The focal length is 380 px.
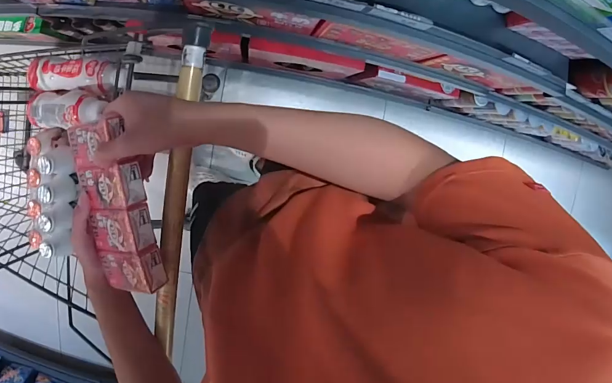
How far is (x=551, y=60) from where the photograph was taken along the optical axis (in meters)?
0.626

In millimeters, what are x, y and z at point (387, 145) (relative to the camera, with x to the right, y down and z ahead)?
(76, -42, 348)

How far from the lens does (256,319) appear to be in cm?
31.6

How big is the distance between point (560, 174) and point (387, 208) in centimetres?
181.8

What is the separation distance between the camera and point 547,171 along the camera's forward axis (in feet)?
5.499

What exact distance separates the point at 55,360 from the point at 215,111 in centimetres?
176.9

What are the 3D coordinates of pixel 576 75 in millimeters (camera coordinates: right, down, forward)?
(603, -233, 646)

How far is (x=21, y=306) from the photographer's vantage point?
131.7 cm

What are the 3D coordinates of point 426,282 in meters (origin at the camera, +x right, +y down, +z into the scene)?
(0.081, 0.060, 0.239)

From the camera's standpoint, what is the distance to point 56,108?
47.2 centimetres

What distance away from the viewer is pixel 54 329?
53.97 inches

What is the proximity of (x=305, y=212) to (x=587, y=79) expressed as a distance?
70.2cm

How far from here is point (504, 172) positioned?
0.309 meters

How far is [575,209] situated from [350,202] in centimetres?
206.8

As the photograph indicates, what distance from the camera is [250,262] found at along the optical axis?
0.393m

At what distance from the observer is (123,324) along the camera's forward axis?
0.426 m
